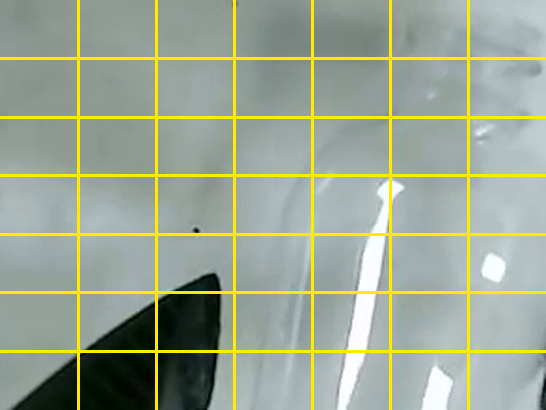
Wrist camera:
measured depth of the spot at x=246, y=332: 5.8 inches
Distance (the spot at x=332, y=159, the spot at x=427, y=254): 0.9 inches
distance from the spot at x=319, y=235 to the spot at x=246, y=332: 0.9 inches
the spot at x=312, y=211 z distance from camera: 5.6 inches
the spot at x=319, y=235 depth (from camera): 5.6 inches
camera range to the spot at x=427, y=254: 5.7 inches
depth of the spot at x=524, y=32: 5.4 inches
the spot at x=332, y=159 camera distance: 5.5 inches
